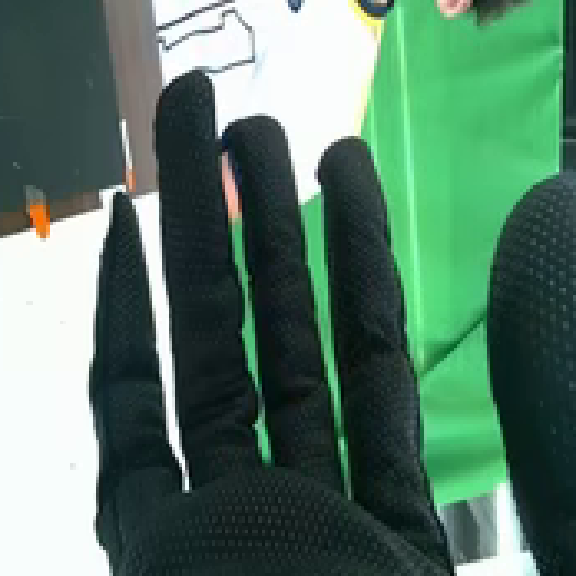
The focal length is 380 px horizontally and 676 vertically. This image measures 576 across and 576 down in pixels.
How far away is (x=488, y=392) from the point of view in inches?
60.72

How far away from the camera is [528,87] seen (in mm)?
1388

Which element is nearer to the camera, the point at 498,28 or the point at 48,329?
the point at 48,329

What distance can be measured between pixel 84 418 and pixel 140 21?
10.89 inches

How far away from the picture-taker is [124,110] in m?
0.346

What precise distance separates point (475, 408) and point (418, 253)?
443mm

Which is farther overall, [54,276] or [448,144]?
[448,144]

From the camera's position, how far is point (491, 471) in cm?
157.0

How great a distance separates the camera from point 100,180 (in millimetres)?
290

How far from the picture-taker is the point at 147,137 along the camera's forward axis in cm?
39.7

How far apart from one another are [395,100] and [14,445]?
1.416 m

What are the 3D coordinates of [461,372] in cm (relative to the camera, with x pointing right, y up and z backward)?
(70.4, -19.4, -153.8)

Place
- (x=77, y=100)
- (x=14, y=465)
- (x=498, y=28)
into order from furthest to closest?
(x=498, y=28) → (x=77, y=100) → (x=14, y=465)

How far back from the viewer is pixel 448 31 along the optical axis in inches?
54.50

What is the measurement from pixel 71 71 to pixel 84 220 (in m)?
0.061

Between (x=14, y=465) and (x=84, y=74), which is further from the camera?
(x=84, y=74)

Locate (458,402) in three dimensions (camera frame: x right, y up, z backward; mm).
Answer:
(698, -265, -1552)

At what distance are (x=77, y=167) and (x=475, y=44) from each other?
1456 mm

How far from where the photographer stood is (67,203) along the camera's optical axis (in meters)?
0.246

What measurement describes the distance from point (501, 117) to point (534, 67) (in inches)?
5.41

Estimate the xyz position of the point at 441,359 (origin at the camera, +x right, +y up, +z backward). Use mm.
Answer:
(620, -163, -1532)

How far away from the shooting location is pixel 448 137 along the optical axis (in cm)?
142.4

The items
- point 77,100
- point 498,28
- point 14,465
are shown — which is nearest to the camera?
point 14,465
